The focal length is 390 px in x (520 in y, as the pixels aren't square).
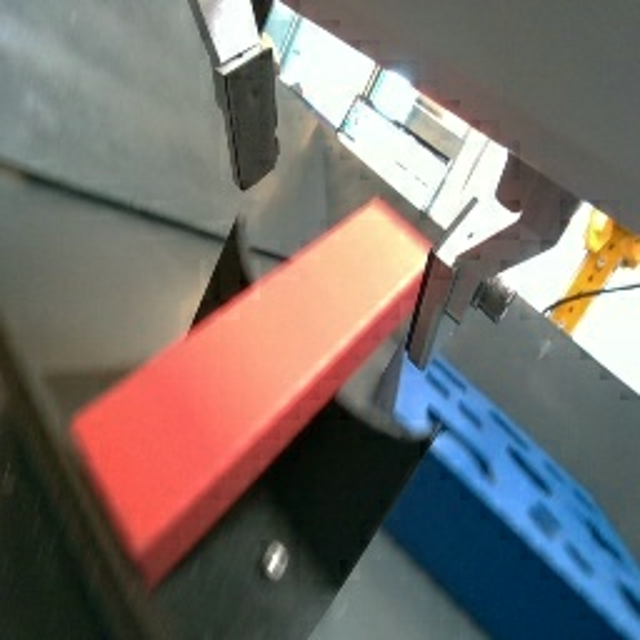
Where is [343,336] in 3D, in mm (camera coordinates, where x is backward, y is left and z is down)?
(-151, -12, 5)

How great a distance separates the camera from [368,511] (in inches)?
6.25

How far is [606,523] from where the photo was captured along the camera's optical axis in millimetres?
356

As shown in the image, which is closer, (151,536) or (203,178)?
(151,536)

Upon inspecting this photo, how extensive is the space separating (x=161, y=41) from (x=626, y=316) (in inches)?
84.02

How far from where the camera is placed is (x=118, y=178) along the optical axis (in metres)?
0.313

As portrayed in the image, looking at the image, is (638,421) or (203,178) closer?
(203,178)

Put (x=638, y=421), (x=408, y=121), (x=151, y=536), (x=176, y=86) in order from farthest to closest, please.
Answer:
(x=408, y=121), (x=638, y=421), (x=176, y=86), (x=151, y=536)

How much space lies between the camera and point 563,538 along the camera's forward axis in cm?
24.5

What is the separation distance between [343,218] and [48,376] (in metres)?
0.533

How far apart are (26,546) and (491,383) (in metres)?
0.528

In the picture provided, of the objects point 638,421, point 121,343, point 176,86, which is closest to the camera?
point 121,343

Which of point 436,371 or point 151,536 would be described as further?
point 436,371

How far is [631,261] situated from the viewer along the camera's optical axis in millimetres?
527

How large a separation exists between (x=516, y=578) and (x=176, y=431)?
0.199 m

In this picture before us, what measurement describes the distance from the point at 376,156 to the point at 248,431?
256.6cm

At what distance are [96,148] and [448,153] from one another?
2.501 m

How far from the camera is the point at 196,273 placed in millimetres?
323

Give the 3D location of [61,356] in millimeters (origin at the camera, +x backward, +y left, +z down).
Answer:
(-173, 112, 12)

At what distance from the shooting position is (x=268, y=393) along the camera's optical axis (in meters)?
0.130

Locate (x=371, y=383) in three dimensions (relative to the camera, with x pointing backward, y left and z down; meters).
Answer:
(-0.401, -0.060, 0.049)

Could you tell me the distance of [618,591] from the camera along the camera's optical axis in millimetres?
240

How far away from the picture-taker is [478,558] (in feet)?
0.715
